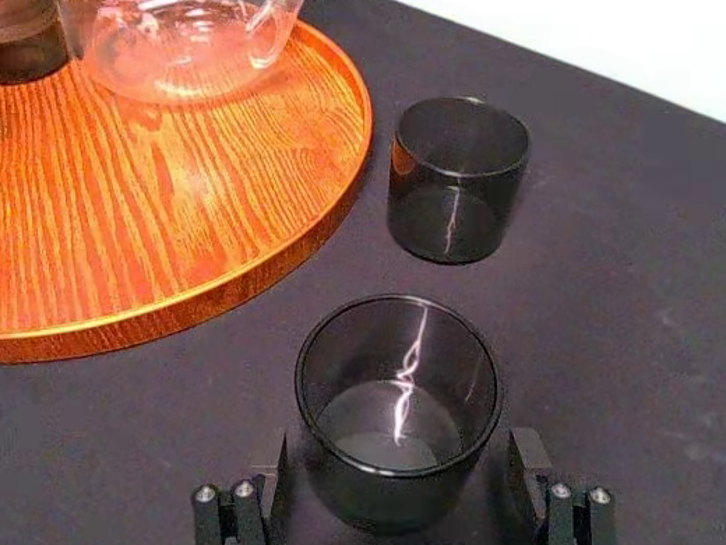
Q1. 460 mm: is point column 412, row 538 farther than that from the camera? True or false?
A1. False

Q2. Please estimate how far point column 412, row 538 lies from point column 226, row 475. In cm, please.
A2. About 7.3 cm, straight-line.

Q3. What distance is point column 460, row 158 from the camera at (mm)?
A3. Close to 304 mm.

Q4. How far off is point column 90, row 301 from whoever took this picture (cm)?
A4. Around 25.6 cm.

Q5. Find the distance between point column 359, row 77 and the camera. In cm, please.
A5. It's 36.9 cm away.

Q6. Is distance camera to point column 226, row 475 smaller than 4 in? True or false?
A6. False

